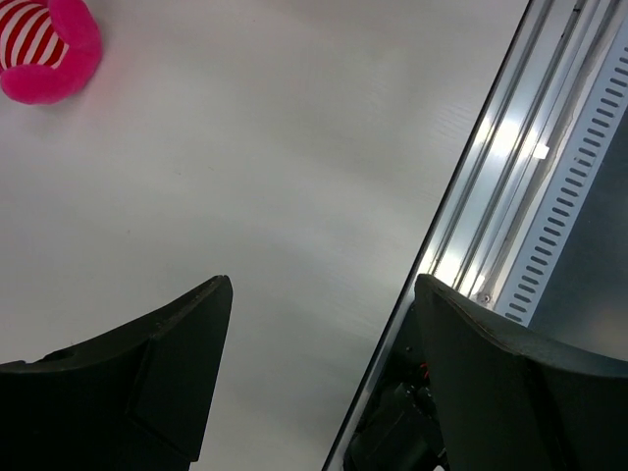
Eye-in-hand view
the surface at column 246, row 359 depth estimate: 41.7 cm
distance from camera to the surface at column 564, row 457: 6.1 cm
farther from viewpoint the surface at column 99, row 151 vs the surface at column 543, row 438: The surface at column 99, row 151
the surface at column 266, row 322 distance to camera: 41.5 cm
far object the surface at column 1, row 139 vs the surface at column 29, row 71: The surface at column 1, row 139
